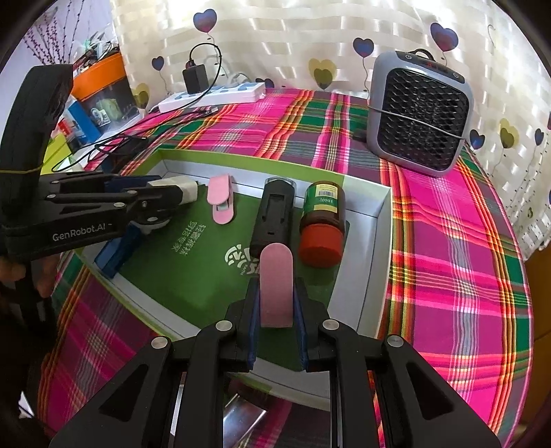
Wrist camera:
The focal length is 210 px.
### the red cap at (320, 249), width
0.027 m

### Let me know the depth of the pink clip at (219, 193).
0.160 m

